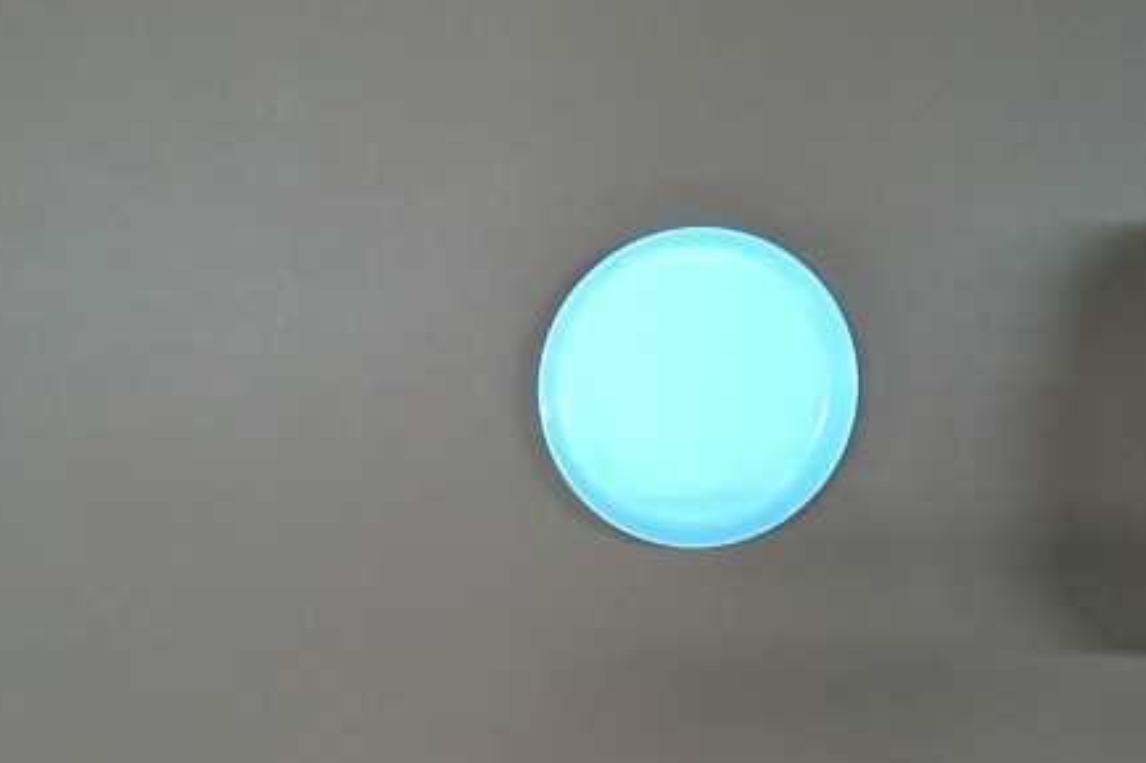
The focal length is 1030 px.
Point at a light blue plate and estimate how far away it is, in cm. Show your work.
Position in the image: (698, 384)
Opposite edges: (698, 228), (698, 547)
Apparent span = 547 - 228 = 319 px
Real span ~ 18.7 cm
Depth = focal length * real span / apparent span = 1030 * 18.7 / 319 = 60.4 cm
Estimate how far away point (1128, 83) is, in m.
0.58
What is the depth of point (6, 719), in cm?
66.5
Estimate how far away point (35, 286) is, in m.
0.62
